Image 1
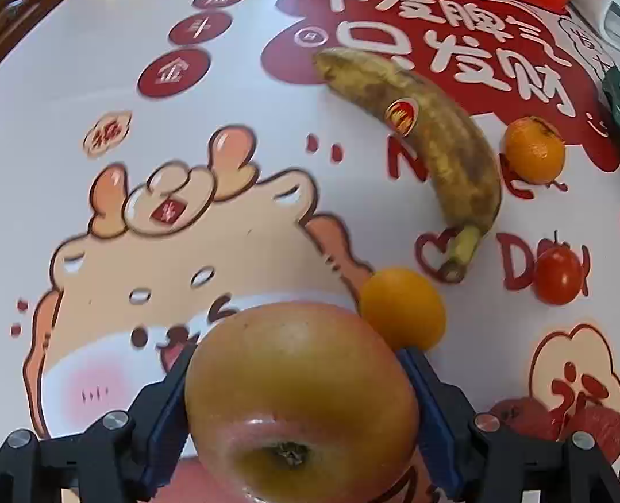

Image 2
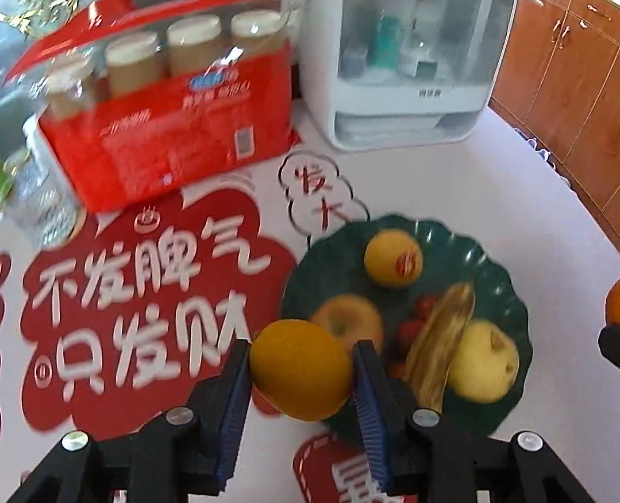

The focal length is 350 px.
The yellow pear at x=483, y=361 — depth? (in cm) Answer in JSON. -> {"answer_cm": 24.0}
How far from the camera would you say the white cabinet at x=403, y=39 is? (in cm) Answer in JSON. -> {"answer_cm": 34.7}
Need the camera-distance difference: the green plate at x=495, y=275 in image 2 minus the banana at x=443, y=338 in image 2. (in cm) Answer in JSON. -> {"answer_cm": 8.9}
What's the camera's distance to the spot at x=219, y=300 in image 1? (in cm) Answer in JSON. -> {"answer_cm": 15.0}
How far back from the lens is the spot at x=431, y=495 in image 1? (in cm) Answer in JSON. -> {"answer_cm": 11.5}
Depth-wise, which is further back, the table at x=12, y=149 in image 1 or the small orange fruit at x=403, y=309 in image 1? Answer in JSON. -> {"answer": "table"}
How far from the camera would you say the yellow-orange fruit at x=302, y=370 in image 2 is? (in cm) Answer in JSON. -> {"answer_cm": 10.3}
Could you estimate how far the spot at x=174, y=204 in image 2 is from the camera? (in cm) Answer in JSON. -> {"answer_cm": 40.1}
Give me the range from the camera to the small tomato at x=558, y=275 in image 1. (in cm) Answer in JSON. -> {"answer_cm": 13.5}
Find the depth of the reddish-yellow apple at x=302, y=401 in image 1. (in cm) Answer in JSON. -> {"answer_cm": 6.7}
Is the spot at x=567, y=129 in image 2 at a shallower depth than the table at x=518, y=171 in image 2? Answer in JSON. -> {"answer": false}
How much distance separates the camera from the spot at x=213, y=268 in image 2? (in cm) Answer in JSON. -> {"answer_cm": 35.1}
